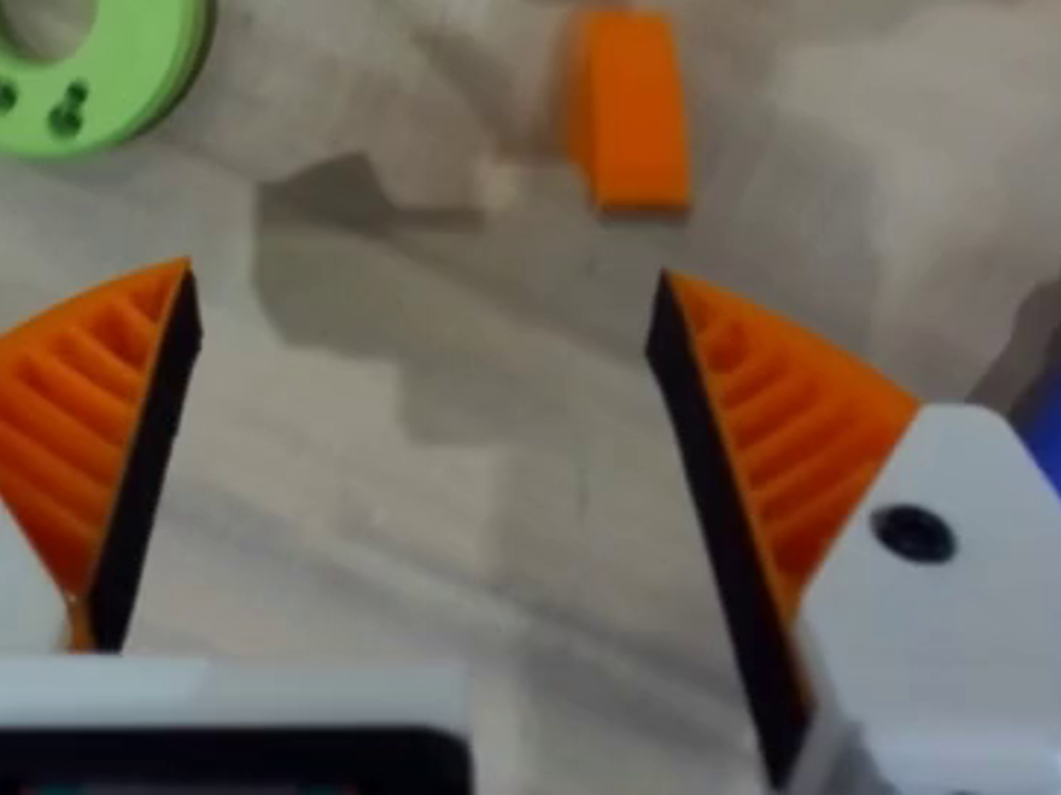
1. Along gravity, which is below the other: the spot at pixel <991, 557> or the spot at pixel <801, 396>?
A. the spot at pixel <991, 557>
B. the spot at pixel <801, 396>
B
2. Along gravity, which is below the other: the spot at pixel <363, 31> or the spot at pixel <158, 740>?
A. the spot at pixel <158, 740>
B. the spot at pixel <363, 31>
B
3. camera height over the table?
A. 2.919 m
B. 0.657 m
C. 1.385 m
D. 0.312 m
D
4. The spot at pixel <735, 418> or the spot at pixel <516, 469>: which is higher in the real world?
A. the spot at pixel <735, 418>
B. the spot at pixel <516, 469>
A
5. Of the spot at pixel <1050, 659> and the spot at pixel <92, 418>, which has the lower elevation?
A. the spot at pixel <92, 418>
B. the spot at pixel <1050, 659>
A
